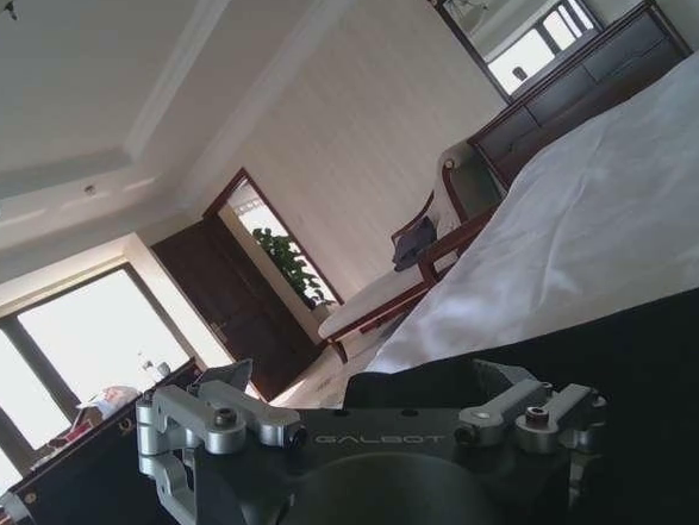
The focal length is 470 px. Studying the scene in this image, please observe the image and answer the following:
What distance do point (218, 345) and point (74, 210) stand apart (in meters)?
1.815

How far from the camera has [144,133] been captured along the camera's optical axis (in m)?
3.659

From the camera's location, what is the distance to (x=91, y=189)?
3.745 m

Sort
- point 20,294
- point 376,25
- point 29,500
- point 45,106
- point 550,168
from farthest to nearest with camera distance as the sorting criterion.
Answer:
point 20,294 > point 376,25 > point 45,106 > point 29,500 > point 550,168

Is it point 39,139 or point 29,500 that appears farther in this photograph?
point 39,139

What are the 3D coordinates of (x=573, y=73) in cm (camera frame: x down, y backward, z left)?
(-105.7, -260.3, -124.8)

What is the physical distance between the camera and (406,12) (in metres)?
3.370

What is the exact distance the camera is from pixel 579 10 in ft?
9.298

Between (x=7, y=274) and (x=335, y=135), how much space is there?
9.649 ft

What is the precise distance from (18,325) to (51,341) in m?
0.313

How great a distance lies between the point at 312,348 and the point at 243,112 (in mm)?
2589

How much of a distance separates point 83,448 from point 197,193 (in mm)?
3142

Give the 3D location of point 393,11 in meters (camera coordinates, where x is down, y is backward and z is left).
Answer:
(-1.845, -3.408, -0.323)

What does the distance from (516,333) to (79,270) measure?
5.119m

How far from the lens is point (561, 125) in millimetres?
2729

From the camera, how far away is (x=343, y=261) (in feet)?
14.753

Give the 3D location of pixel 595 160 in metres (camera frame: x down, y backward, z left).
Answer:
(-0.156, -0.714, -0.376)

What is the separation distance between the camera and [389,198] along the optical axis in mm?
4004

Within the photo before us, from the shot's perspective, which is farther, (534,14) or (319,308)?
(319,308)

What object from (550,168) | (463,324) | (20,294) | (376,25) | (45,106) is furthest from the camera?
(20,294)

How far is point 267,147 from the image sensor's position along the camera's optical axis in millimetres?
4443

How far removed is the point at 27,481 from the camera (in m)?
2.285

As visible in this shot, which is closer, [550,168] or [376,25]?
[550,168]
